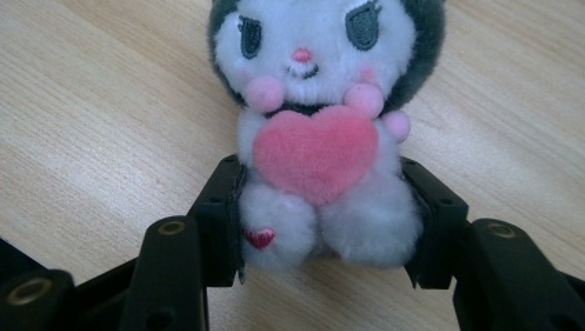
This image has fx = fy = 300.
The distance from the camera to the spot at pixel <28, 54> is 12.5 cm.
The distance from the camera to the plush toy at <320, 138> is 6.2 cm.
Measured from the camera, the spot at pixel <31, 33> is 12.6 cm away.
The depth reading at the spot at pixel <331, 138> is 6.2 cm.
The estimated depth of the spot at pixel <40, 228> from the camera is 12.0 cm.
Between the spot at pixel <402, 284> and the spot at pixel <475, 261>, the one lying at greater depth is the spot at pixel <402, 284>.
